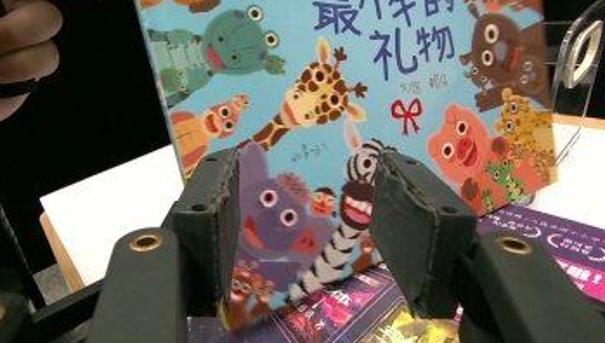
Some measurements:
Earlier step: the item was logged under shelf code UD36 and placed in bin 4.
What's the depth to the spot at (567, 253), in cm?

I'd say 22.4 centimetres.

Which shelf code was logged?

UD36

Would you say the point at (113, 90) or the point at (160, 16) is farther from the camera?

That would be the point at (113, 90).

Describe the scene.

A light blue picture book with cartoon animals and Chinese characters on its front is between two black gripper fingers. Below it are colourful printed items, mostly purple, and a white surface. The background is dark, and part of a hand shows at the upper left.

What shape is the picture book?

Flat and rectangular

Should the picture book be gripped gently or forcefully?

Gently

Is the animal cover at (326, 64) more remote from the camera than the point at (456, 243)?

yep

